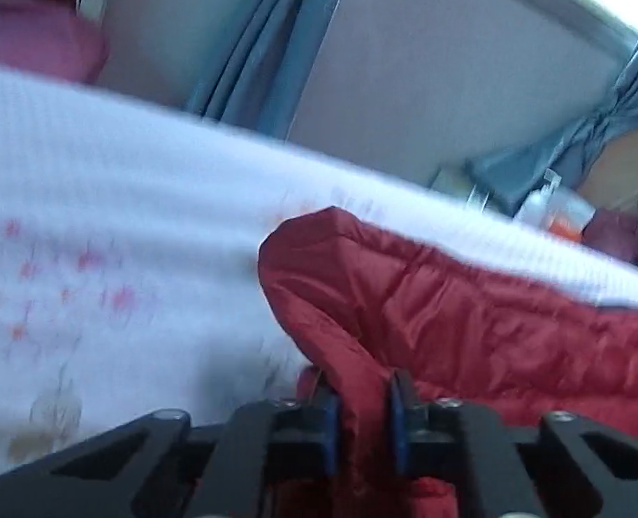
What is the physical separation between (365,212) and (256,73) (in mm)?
778

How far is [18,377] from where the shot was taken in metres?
0.166

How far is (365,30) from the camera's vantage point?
1.155 metres

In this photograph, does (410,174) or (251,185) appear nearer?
(251,185)

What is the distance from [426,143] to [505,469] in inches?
53.44

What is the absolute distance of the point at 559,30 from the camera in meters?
1.166

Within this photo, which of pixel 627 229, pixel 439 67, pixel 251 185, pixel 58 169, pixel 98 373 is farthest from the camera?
pixel 627 229

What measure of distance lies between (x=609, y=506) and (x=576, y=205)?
53.62 inches

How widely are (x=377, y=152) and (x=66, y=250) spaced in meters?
1.212

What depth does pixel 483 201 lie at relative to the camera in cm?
131.4

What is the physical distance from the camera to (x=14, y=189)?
0.235m

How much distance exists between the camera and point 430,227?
0.375 meters

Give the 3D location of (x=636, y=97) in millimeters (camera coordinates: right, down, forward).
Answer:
(845, -439, 1169)

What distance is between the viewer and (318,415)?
4.28 inches

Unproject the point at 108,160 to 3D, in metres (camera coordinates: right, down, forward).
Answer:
(-0.125, -0.058, 0.289)

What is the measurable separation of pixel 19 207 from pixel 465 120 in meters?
1.267

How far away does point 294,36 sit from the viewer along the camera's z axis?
996mm

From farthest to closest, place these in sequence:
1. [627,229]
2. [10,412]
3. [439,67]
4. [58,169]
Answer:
[627,229] → [439,67] → [58,169] → [10,412]

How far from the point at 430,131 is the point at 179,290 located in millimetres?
1216

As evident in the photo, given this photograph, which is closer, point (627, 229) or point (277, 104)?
point (277, 104)

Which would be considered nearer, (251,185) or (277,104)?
(251,185)

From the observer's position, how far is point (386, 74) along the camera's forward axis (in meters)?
1.234

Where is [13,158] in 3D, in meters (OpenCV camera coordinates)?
(-0.171, -0.055, 0.252)
